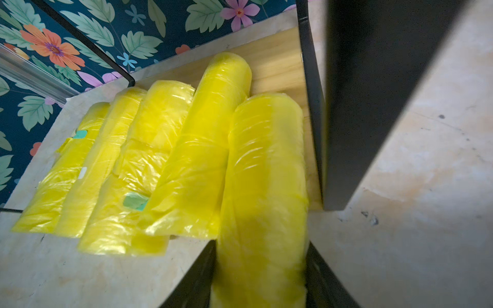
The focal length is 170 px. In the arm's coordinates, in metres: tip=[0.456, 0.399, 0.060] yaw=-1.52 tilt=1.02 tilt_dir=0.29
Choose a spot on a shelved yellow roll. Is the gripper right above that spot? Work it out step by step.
Shelved yellow roll: pixel (259, 274)
Where the gripper would land: (255, 248)
Error right in the picture ≈ 0.009 m
Error up in the picture ≈ -0.009 m
Picture right, in the arm's axes = (cos(yaw), sin(yaw)) = (cos(-1.52), sin(-1.52)) = (0.051, -0.999)
Picture up, in the arm's axes = (-sin(yaw), cos(yaw)) = (0.999, 0.051)
Move = error right × picture right + error up × picture up = 0.009 × (0.051, -0.999) + (-0.009) × (0.999, 0.051) = (-0.009, -0.009) m
New position = tip + move = (0.456, 0.399) + (-0.009, -0.009) = (0.447, 0.390) m
Distance to move = √((-0.009)² + (-0.009)²) = 0.013 m
Lined up (within 0.02 m)? 0.013 < 0.02, so yes
